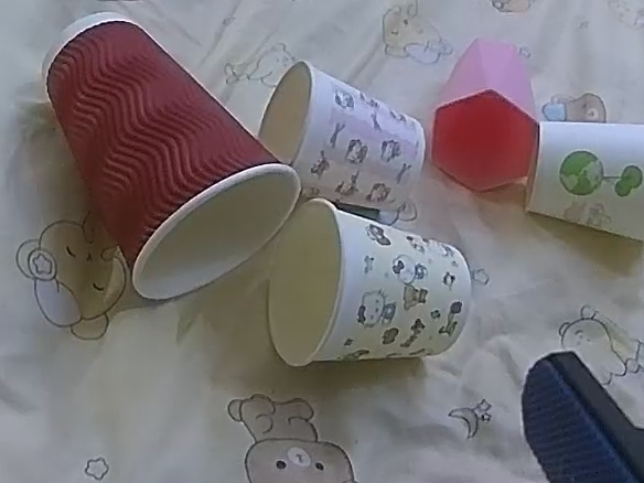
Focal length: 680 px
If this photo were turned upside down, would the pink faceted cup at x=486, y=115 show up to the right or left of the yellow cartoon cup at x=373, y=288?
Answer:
left
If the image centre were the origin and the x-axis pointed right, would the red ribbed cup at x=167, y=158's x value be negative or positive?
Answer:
negative
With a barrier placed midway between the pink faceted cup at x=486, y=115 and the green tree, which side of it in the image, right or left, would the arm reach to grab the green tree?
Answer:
right
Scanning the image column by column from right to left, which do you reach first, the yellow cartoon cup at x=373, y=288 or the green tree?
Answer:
the green tree
